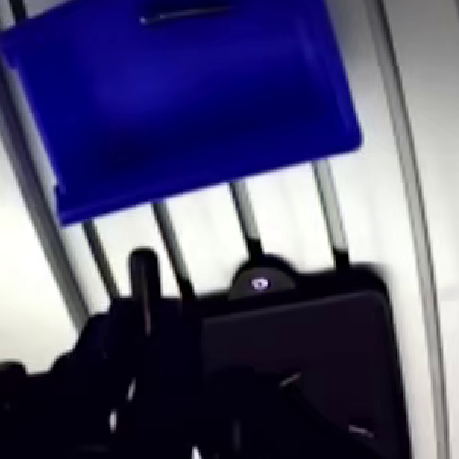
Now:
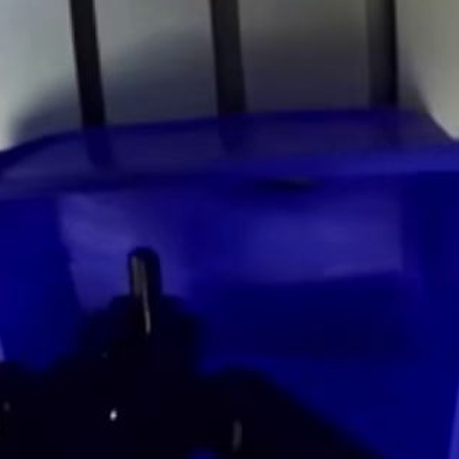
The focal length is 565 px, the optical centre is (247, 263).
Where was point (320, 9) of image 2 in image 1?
out of view
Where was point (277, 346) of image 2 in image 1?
[240, 125]
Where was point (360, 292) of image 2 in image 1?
[282, 74]
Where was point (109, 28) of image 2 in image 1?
out of view
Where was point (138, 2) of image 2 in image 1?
out of view
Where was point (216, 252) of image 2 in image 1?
[187, 70]
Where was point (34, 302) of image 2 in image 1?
[75, 129]
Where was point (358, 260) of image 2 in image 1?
[275, 53]
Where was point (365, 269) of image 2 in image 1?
[282, 57]
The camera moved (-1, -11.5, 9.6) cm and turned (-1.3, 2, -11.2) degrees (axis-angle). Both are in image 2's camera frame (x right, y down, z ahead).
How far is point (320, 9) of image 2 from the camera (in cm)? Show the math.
Match in image 1: out of view, so can't triangulate
Depth by eye ≈ 16.3 cm
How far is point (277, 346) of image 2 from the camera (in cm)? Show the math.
Match in image 1: (240, 125)
Lens distortion: small
Without the rotation = (240, 125) rotated by (1.3, -2, 11.2) degrees = (249, 111)
Shift in y = 111 - 346 = -235 px
Pixels from centre = 111 - 263 = -152 px
Depth = (focal length · move down - pixels from centre · move ahead) / shift = (565 · (-11.5) - (-152) · 9.6) / (-235) = (-6497.5 - (-1459.2)) / (-235) = -5038.3 / (-235) = 21.4 cm
